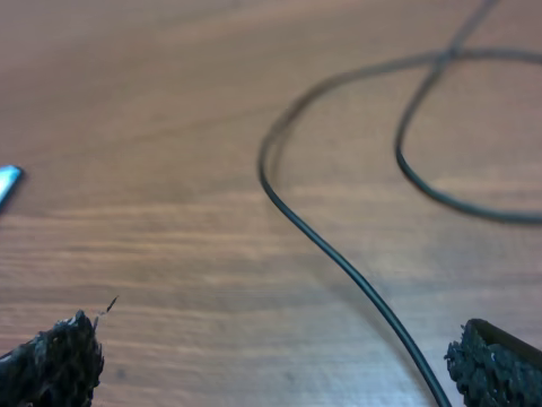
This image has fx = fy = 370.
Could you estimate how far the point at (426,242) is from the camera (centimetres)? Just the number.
20.5

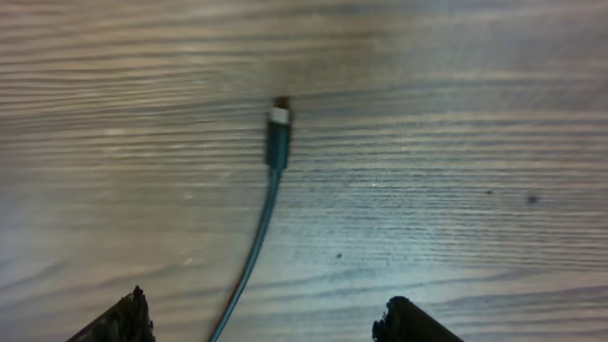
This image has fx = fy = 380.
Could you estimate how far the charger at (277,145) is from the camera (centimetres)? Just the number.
17.4

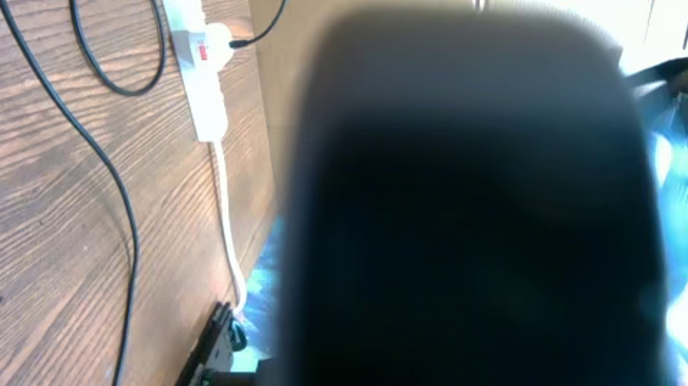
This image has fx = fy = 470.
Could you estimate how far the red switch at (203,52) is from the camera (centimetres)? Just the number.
56.2

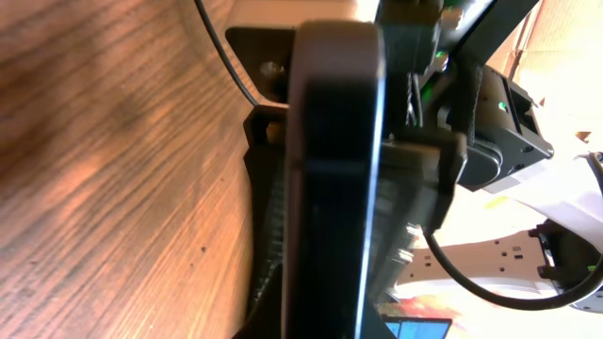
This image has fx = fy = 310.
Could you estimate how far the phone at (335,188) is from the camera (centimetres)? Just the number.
4.9

